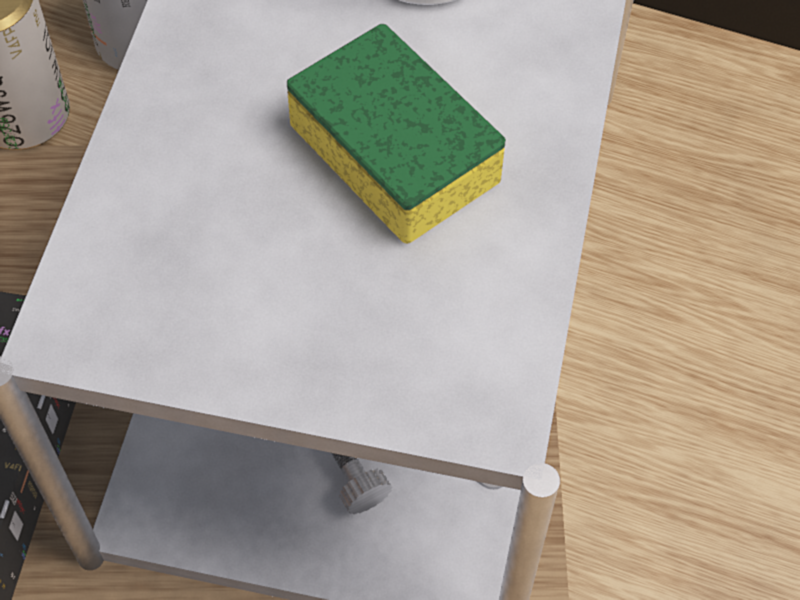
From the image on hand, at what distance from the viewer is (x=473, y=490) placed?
815mm

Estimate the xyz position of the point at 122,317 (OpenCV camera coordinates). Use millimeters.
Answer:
(-124, 8, 626)

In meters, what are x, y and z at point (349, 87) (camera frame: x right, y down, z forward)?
(-0.023, -0.099, 0.651)

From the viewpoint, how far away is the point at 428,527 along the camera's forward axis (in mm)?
803

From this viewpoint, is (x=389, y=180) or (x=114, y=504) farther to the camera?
(x=114, y=504)

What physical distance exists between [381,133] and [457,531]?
0.268 m

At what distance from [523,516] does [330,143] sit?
19.2 cm

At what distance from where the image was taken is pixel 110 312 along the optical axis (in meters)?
0.627

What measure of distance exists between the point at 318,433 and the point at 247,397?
0.036 m

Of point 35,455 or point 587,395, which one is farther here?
point 587,395

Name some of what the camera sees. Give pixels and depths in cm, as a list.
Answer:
- bolt (361,485): 78.5 cm

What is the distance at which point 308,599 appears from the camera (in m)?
0.788

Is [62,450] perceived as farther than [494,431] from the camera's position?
Yes

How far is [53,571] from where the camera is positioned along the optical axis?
0.803 meters

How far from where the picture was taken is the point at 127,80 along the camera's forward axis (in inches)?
27.39

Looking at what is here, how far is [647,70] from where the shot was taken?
0.998 m

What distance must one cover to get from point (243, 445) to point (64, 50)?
35.0 cm

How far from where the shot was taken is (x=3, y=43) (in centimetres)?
86.6
